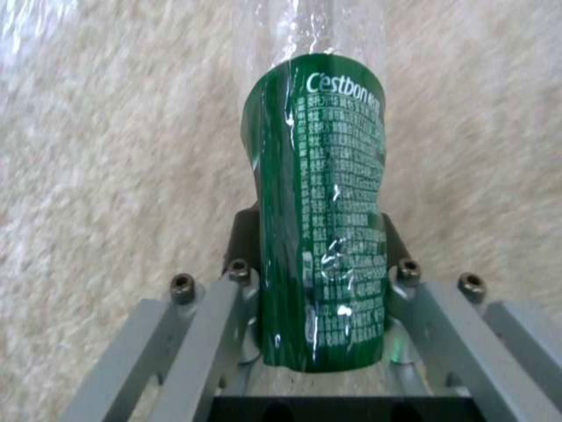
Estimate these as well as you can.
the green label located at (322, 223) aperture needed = 4.1cm
